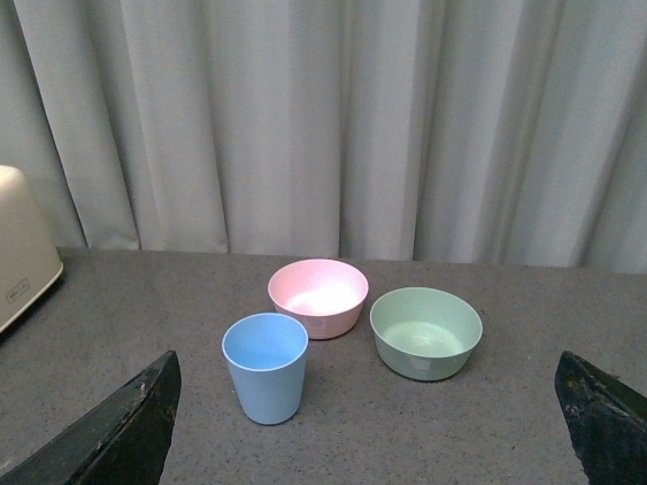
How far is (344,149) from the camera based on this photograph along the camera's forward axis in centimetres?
64.8

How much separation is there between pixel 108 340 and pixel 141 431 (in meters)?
0.509

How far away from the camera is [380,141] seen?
61.8 cm

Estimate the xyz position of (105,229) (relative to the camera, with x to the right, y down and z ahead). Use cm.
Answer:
(-33.8, -2.0, 70.4)

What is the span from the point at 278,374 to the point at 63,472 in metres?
0.326

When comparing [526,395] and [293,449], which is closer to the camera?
[293,449]

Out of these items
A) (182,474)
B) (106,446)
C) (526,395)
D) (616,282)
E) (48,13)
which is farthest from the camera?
(616,282)

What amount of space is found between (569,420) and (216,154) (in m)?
0.611

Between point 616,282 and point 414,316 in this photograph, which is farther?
point 616,282

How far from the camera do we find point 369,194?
0.663m

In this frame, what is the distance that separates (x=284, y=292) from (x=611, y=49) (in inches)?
19.29

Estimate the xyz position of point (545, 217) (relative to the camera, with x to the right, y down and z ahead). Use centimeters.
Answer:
(32.9, -3.6, 67.9)

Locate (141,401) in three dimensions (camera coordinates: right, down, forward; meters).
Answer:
(-0.032, 0.028, 0.080)

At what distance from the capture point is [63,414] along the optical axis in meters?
0.434

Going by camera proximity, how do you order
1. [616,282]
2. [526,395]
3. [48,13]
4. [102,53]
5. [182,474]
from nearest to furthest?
1. [182,474]
2. [526,395]
3. [48,13]
4. [102,53]
5. [616,282]

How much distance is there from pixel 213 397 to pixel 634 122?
2.075 ft

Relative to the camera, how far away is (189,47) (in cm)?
55.8

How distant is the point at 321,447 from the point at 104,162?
48.5cm

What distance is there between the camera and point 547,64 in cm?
59.9

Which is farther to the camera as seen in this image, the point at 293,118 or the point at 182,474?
the point at 293,118

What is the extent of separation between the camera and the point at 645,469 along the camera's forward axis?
0.074 metres

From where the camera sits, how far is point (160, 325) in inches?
21.78

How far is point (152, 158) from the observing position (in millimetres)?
621
